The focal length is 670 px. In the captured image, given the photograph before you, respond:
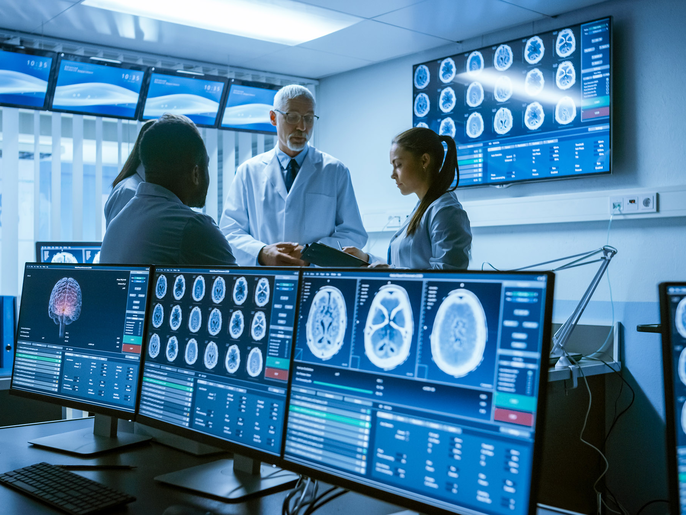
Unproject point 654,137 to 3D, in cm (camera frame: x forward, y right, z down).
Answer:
(297, 137, -53)

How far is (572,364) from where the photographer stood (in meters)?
2.67

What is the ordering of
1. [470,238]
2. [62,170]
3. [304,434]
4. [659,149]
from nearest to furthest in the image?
[304,434] < [470,238] < [659,149] < [62,170]

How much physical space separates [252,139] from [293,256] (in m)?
2.41

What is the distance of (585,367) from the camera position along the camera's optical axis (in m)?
2.74

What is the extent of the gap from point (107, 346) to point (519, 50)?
8.95 feet

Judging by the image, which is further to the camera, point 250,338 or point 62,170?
point 62,170

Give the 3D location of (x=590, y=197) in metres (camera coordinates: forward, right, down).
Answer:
(3.13, 1.15, -0.28)

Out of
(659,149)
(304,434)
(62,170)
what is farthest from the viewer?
(62,170)

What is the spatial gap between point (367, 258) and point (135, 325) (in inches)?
46.8

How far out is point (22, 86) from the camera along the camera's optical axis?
3371 millimetres

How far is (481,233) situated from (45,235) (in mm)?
2420

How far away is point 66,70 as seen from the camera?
11.3 feet

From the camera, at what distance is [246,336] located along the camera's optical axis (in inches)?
45.9

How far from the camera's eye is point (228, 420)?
3.81 ft

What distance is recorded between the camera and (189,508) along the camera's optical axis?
1075mm

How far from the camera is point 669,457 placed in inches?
32.3

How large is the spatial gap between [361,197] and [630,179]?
1.79 metres

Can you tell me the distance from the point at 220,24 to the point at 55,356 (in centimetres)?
254

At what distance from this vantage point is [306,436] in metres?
1.02

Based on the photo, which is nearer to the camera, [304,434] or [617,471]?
[304,434]

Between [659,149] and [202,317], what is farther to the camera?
[659,149]

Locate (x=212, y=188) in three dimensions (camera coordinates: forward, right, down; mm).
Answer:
(4450, -866, -459)
